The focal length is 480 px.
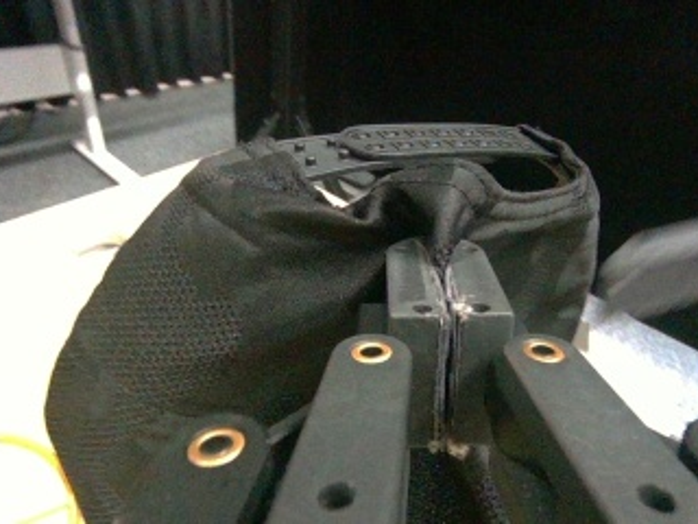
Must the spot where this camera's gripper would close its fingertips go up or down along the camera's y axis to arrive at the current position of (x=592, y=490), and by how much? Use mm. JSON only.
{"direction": "down", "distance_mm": 17}

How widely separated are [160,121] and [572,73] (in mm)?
1808

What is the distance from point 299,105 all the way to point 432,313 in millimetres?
1481

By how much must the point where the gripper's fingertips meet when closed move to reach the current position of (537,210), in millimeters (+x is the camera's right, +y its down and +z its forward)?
(34, -22, 16)

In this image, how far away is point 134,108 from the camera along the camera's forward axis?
2.195 m

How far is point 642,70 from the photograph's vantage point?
71.7cm

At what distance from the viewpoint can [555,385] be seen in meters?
0.064

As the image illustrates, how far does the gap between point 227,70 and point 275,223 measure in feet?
8.625

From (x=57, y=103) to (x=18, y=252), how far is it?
6.133 ft

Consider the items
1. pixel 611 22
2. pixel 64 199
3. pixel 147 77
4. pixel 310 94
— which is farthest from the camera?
pixel 147 77

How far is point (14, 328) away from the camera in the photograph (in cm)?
39.3

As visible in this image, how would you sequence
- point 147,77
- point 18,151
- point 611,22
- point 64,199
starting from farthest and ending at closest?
point 147,77, point 18,151, point 64,199, point 611,22

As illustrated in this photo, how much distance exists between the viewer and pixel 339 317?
107 mm

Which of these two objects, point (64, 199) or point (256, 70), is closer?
point (256, 70)

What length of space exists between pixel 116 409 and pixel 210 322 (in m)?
0.025

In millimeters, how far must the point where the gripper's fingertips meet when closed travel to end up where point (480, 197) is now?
28

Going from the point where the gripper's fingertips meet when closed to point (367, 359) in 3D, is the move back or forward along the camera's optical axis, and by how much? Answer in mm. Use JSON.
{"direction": "back", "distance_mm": 41}

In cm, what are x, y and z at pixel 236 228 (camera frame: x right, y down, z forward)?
(-2.3, -0.7, 9.8)

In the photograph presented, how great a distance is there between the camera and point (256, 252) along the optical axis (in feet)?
0.325

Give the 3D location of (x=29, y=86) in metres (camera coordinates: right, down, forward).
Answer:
(-1.013, -0.560, 1.582)

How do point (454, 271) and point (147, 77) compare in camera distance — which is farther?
point (147, 77)

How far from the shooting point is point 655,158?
0.746m

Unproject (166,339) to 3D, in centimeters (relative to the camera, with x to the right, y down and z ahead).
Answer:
(-3.6, 1.5, 9.7)

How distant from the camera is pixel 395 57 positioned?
3.627 feet

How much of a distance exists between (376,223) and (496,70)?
0.929 metres

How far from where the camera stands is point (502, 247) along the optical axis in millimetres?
129
